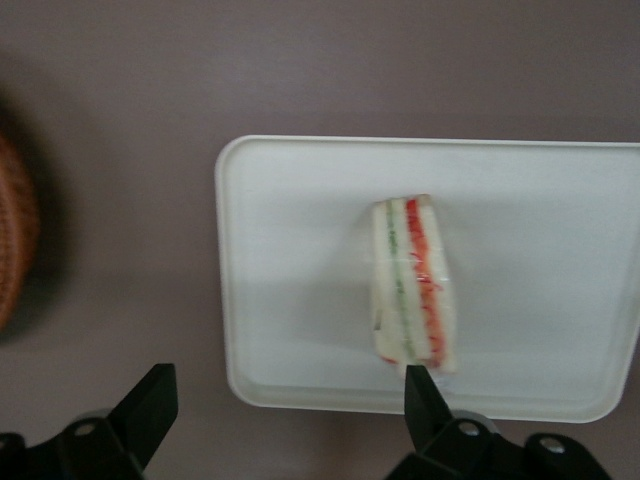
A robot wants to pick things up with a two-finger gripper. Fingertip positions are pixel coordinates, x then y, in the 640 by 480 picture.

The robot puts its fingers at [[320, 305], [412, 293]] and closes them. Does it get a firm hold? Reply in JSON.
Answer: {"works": false, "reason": "finger_hits_object"}

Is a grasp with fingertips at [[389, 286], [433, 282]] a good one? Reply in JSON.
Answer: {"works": false, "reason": "too_narrow"}

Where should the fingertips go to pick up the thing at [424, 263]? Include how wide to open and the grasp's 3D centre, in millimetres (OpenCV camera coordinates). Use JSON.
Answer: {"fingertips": [[362, 284], [460, 284]], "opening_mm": 79, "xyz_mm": [71, 32, 313]}

